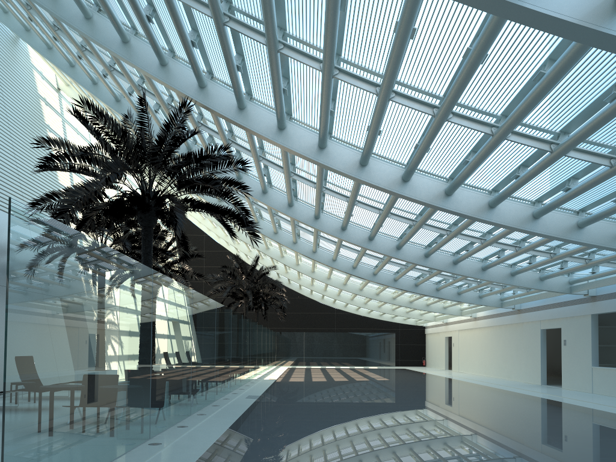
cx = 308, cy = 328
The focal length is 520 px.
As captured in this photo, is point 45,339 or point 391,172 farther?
point 391,172

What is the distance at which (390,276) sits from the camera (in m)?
23.3

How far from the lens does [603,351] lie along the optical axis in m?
18.9

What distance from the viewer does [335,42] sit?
24.0ft

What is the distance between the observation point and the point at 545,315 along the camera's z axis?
68.1 feet

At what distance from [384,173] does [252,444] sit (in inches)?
254

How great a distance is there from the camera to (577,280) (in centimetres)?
1660

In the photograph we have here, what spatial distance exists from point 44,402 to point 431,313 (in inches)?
1276

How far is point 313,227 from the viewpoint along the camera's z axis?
17226mm

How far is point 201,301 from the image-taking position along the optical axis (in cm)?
1194

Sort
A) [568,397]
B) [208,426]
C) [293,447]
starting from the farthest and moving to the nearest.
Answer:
1. [568,397]
2. [208,426]
3. [293,447]

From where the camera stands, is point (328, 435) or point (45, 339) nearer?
point (45, 339)

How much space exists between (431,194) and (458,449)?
573cm

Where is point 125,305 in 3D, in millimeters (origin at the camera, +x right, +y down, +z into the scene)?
(-2431, -310, 6984)

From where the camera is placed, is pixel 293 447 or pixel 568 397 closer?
pixel 293 447

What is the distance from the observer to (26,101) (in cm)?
2001

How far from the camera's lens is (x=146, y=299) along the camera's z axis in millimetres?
7889

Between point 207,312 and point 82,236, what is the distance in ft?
23.4

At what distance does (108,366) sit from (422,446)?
15.3 ft

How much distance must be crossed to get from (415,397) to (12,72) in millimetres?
18611

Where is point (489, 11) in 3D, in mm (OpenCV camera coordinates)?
(1786, -3127, 5166)

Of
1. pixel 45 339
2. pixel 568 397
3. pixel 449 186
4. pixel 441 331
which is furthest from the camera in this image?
pixel 441 331

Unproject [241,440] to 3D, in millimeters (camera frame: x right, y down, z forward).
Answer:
(-1062, 1781, 8380)
